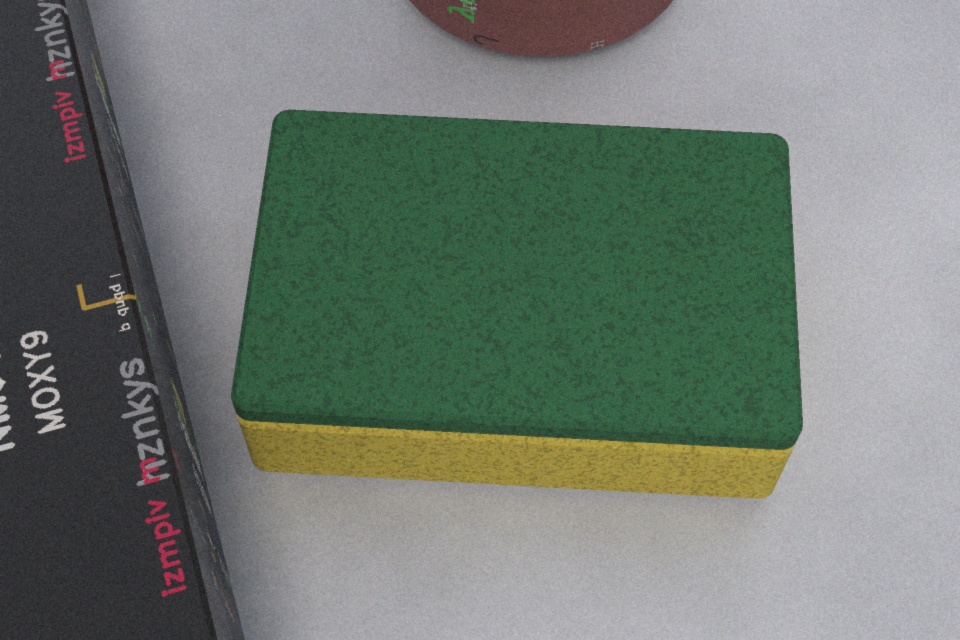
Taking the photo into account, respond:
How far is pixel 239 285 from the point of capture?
28.7cm

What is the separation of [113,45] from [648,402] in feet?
0.480

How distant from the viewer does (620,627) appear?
0.255 metres

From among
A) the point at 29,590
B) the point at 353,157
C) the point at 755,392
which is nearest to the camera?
the point at 29,590

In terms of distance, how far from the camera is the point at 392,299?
253 millimetres

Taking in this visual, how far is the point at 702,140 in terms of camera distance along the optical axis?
26.9 cm

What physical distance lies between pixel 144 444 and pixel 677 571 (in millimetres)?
101

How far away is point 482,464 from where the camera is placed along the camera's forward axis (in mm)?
257

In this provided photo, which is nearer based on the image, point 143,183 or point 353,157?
point 353,157

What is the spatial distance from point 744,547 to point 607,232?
0.199 feet

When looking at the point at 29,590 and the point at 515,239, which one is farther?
the point at 515,239

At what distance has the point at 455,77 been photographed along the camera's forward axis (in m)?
0.311

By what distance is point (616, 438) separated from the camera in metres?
0.245

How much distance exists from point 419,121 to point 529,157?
2.1cm

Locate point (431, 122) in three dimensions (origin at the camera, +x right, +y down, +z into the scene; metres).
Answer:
(-0.009, -0.036, 0.270)

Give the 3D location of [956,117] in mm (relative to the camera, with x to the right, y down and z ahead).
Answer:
(99, -42, 307)

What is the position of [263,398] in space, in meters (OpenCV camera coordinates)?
(-0.036, 0.013, 0.243)

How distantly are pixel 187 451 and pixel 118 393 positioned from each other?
0.031 m

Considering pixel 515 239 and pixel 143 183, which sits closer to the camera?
pixel 515 239

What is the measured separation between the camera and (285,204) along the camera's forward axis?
0.262m

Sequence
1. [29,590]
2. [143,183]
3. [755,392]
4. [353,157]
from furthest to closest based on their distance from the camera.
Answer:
[143,183] → [353,157] → [755,392] → [29,590]

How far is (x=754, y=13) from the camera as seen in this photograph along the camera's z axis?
1.049 feet

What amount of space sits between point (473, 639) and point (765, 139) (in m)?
0.103
